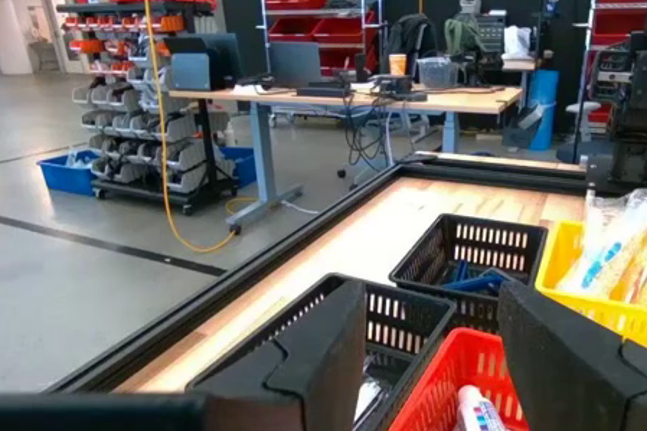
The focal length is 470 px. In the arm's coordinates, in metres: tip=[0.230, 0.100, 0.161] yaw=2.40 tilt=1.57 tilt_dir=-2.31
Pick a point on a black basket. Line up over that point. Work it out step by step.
Black basket: at (486, 242)
Spot straight below the gripper: below the image
Gap right in the image ≈ 0.085 m
Gap up in the image ≈ 0.362 m
Image right, in the arm's axes = (cos(yaw), sin(yaw)) = (cos(2.40), sin(2.40)) = (-0.737, 0.675)
Image up, in the arm's axes = (-sin(yaw), cos(yaw)) = (-0.675, -0.737)
Move = gap right × image right + gap up × image up = 0.085 × (-0.737, 0.675) + 0.362 × (-0.675, -0.737) = (-0.307, -0.209) m
New position = tip + move = (0.230, 0.100) + (-0.307, -0.209) = (-0.077, -0.109) m
Length of the move = √((-0.307)² + (-0.209)²) = 0.371 m
Lined up before moving (within 0.02 m)? 0.371 ≥ 0.02, so no
